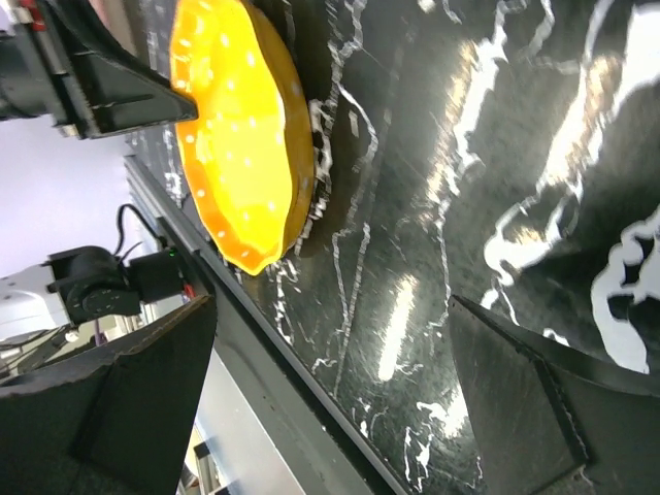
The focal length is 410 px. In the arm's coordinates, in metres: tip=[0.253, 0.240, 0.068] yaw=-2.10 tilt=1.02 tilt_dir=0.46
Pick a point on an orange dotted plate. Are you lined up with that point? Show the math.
Orange dotted plate: at (245, 150)
Where the gripper would land if lowered straight down: (438, 264)
Offset right in the picture: about -0.180 m
Offset up in the picture: about 0.033 m
Picture right, in the arm's axes = (cos(yaw), sin(yaw)) = (cos(-2.10), sin(-2.10)) = (-0.505, -0.863)
Picture up, in the arm's axes = (-sin(yaw), cos(yaw)) = (0.863, -0.505)
Move = offset right * picture right + offset up * picture up = -0.180 * (-0.505, -0.863) + 0.033 * (0.863, -0.505) = (0.119, 0.139) m
Goal = tip + move = (0.253, 0.240) + (0.119, 0.139) = (0.372, 0.379) m
Length of the move = sqrt(0.119^2 + 0.139^2) = 0.183 m
Lined up (within 0.02 m)? 0.183 >= 0.02, so no
